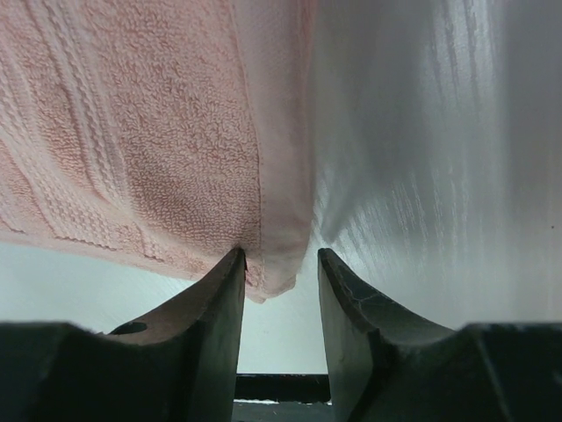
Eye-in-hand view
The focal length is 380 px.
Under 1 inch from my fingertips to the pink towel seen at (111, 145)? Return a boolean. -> False
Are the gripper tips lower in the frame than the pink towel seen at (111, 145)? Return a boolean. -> True
